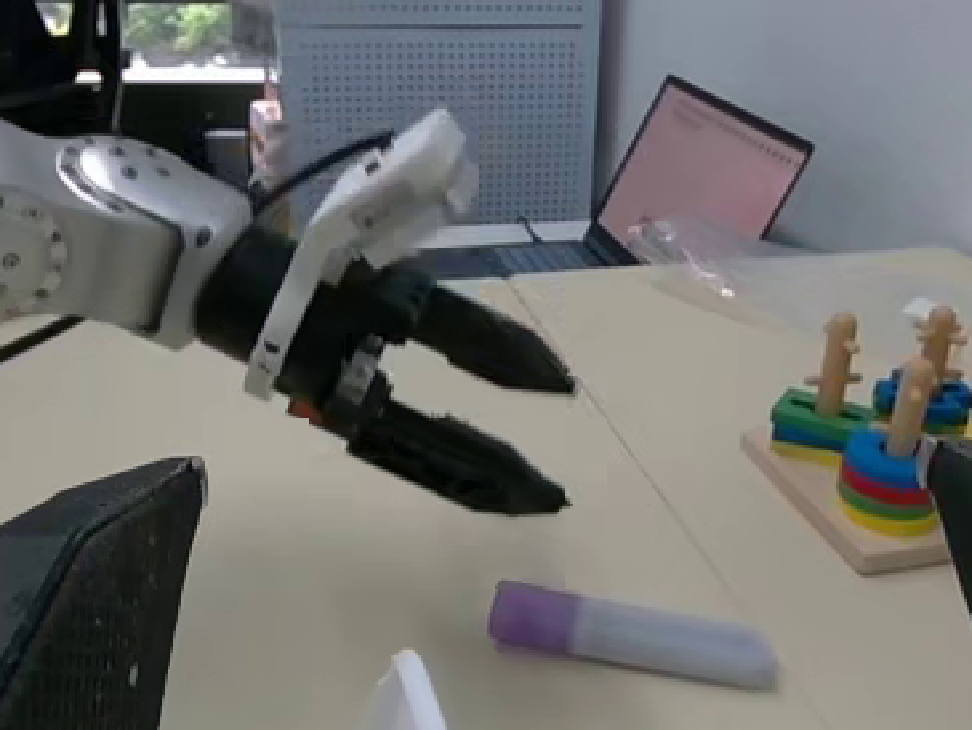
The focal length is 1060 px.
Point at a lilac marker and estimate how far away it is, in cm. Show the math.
Location: (536, 616)
Opposite edges: (494, 610), (776, 666)
Apparent span = √((776 - 494)² + (666 - 610)²) = 288 px
Physical span ≈ 11.3 cm
Distance = focal length · physical span / apparent span = 1060 · 11.3 / 288 = 41.6 cm
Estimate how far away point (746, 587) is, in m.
0.47
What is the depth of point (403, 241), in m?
0.34
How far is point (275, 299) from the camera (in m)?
0.34
